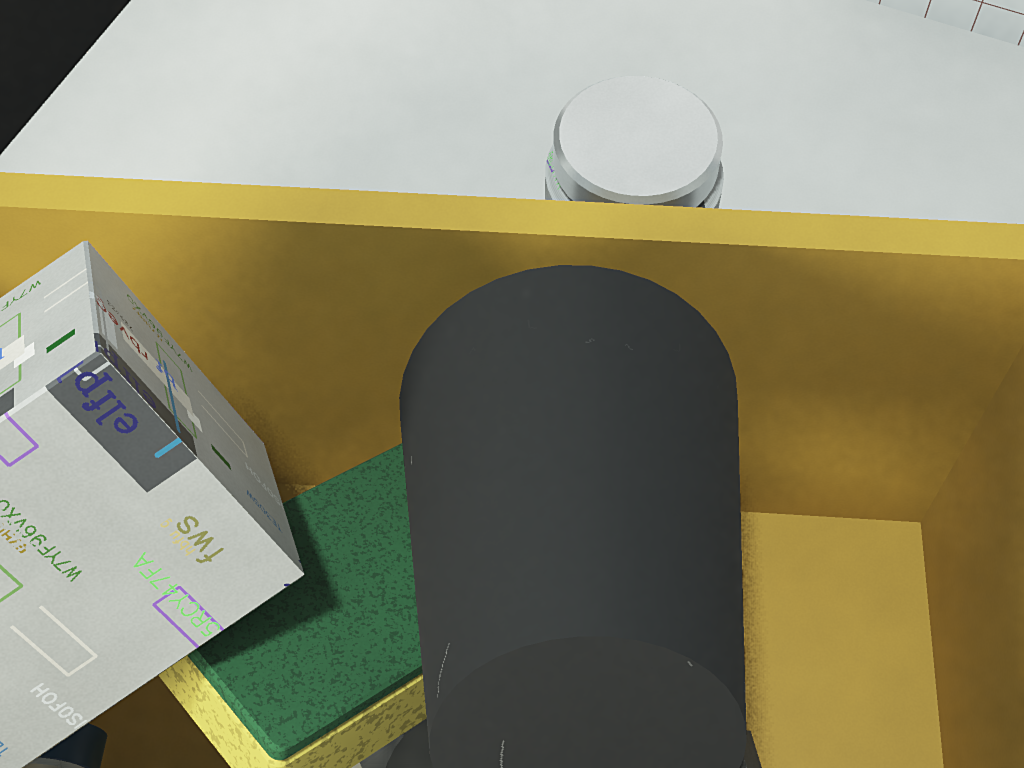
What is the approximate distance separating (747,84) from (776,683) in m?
0.29

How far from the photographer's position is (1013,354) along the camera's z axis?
1.369 ft

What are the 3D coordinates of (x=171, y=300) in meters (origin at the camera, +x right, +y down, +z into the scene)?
(-0.107, -0.026, 0.425)

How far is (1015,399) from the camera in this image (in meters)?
0.42

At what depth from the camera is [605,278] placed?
1.103 ft

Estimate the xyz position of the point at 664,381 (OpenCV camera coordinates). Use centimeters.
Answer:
(3.5, -0.1, 31.5)

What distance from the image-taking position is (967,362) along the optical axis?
42.3 centimetres

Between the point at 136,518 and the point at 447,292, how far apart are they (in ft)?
0.46

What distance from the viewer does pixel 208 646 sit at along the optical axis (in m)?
0.35

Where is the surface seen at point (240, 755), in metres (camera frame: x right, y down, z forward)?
(-0.069, 0.095, 0.347)

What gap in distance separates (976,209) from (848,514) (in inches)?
6.73

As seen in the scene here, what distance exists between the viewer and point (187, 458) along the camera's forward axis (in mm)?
298

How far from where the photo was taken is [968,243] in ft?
1.25

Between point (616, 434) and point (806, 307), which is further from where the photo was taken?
point (806, 307)

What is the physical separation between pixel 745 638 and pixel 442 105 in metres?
0.29

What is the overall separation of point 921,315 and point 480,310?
0.15 m

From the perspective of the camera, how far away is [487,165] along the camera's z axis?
617 millimetres

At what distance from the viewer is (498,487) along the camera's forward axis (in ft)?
0.95

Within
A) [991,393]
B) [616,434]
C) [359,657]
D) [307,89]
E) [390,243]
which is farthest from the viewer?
[307,89]

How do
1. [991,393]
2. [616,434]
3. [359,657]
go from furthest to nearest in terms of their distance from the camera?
[991,393] → [359,657] → [616,434]

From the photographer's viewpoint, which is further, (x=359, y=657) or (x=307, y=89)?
(x=307, y=89)

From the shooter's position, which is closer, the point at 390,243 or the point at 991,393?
the point at 390,243

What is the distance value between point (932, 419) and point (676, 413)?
17.8 centimetres
